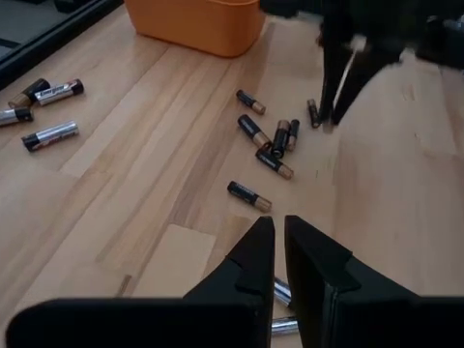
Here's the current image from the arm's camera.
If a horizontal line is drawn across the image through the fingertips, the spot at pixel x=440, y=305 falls below it.
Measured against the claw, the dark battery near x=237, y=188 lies left.
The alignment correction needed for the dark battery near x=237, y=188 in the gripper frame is 1.9 cm left and 5.3 cm down.
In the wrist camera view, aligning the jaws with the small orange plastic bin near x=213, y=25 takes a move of 5.4 cm left and 10.1 cm up.
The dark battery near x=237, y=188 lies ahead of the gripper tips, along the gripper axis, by 16.8 cm.
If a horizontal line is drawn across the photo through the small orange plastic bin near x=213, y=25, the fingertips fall below it.
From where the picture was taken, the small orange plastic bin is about 39.9 cm away.
